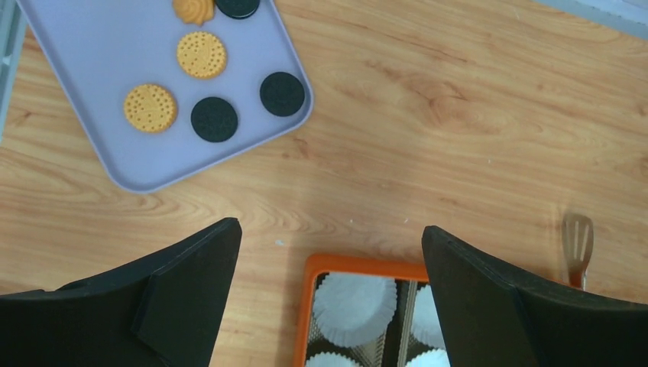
The fingertips lie closer to one of the dark cookie at [215, 118] and the tray at [108, 40]: the dark cookie.
The forward offset of the golden cookie at [201, 53] from the gripper's fingertips along the gripper's axis is 230 millimetres.
